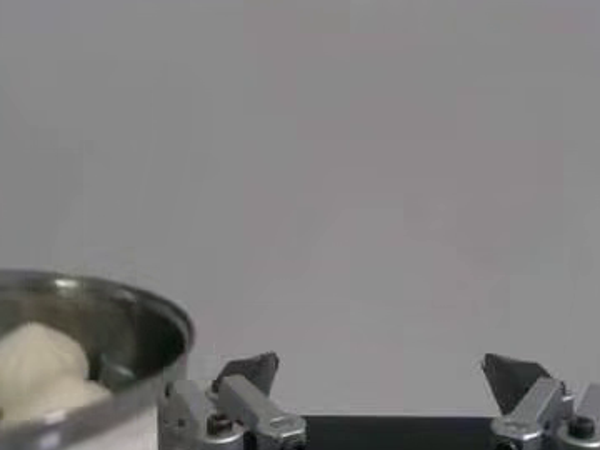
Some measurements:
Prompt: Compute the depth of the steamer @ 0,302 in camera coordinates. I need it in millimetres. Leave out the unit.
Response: 481

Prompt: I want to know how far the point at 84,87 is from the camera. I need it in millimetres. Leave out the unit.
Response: 698

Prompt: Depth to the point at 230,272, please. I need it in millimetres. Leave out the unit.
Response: 642

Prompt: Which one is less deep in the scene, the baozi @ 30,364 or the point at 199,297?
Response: baozi @ 30,364

